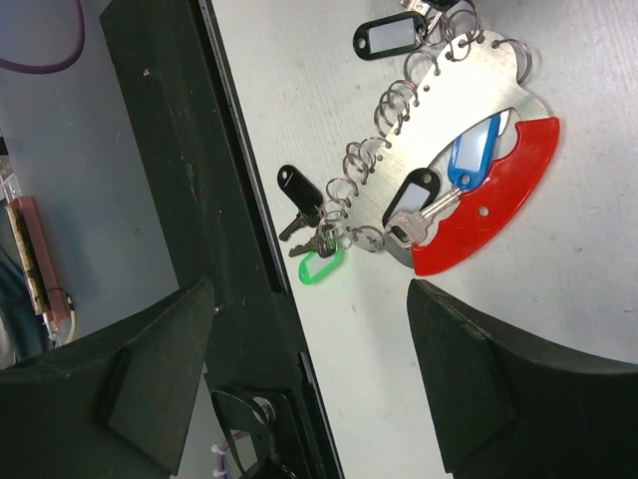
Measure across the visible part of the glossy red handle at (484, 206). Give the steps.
Physical size: about 11.2 cm
Edge pixels: (426, 275), (558, 119)
Size in the image = sqrt((558 - 426)^2 + (275 - 119)^2) = 204 px
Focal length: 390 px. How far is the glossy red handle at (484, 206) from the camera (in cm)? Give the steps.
Depth = focal length * physical size / size in the image = 390 * 11.2 / 204 = 21.4 cm
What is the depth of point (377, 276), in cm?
27.9
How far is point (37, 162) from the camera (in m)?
0.577
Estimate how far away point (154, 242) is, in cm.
43.6
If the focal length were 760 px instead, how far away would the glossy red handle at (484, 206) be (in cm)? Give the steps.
Depth = focal length * physical size / size in the image = 760 * 11.2 / 204 = 41.7 cm
